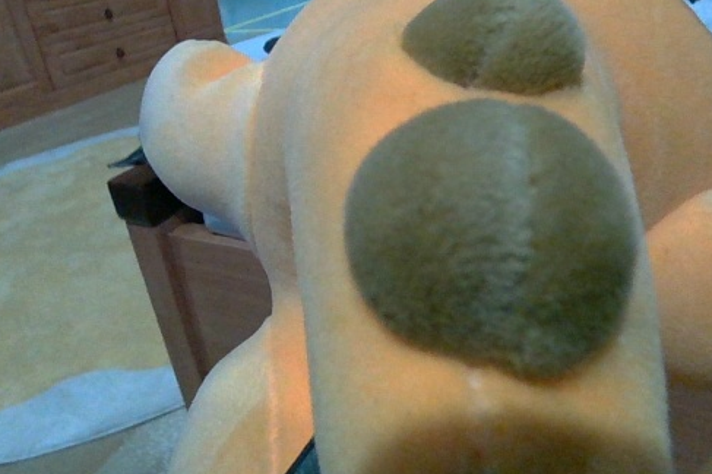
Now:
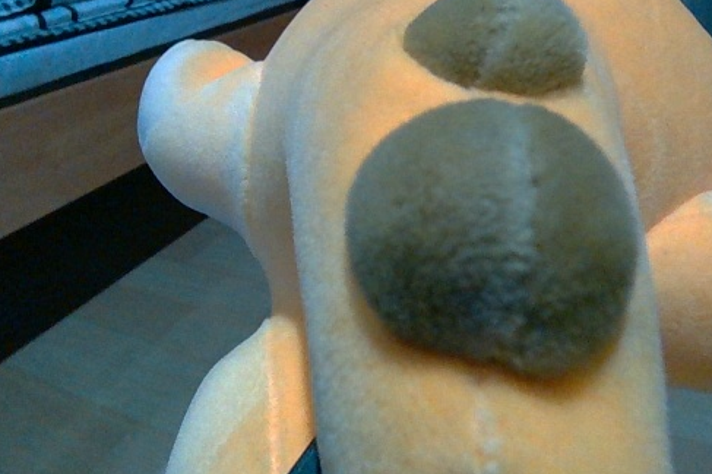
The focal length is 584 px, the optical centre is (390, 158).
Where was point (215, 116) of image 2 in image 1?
moved
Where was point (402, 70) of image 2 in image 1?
moved
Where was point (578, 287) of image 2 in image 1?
on the gripper
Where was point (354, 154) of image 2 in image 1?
moved
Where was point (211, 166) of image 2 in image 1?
moved
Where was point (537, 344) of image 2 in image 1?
on the gripper
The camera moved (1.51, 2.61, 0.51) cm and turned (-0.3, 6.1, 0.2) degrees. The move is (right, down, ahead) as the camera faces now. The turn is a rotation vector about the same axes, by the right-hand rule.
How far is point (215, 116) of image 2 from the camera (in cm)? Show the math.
In image 1: it moved, so can't triangulate
Estimated depth ≈ 13.2 cm
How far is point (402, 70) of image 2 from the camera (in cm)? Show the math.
In image 1: it moved, so can't triangulate
Estimated depth ≈ 6.9 cm
